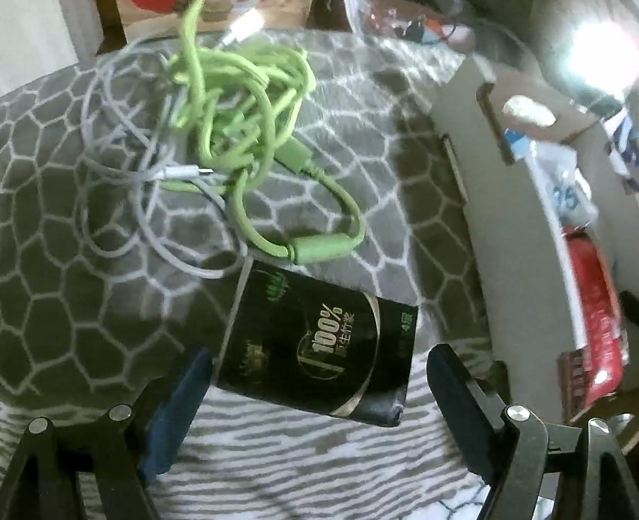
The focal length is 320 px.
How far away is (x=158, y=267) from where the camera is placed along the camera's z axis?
140 millimetres

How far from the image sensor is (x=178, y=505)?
107 millimetres

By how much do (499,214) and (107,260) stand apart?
20.6 centimetres

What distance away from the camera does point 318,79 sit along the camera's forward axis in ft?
0.637

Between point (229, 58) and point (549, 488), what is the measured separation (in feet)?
0.852

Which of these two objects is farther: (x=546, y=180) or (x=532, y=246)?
(x=546, y=180)

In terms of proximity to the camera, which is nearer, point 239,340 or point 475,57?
point 239,340

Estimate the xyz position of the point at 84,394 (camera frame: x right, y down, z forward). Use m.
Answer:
(-0.113, 0.064, 0.113)

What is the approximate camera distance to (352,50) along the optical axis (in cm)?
21.2

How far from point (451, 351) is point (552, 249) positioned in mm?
71

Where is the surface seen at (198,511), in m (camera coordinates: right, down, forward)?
(-0.057, 0.118, 0.108)

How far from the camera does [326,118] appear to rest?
0.186 meters

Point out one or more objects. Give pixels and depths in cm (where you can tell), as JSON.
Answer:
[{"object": "dark tissue pack", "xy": [321, 349], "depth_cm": 11.6}, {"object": "grey blanket", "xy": [37, 250]}, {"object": "thin white cable", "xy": [125, 172]}, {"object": "green cable", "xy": [244, 101]}]

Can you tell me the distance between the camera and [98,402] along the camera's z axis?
0.114m

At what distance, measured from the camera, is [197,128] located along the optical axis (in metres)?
0.150

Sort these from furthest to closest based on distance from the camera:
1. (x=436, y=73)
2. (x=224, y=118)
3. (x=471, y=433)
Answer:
(x=436, y=73)
(x=224, y=118)
(x=471, y=433)

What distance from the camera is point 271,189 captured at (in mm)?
164

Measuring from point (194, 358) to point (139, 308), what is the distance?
5.7 centimetres
